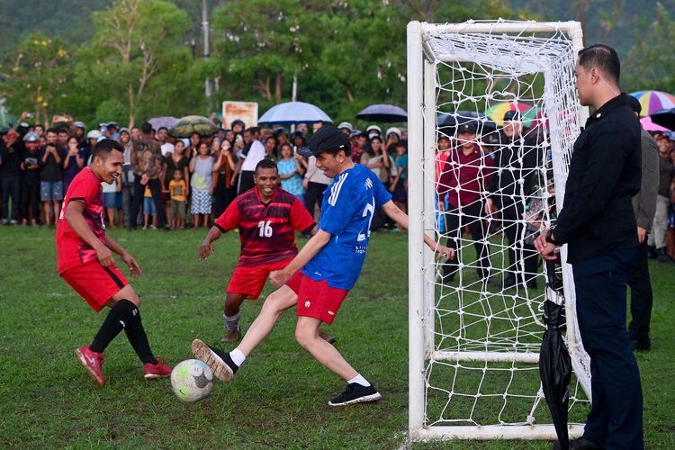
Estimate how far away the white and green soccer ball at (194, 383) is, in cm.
573.4
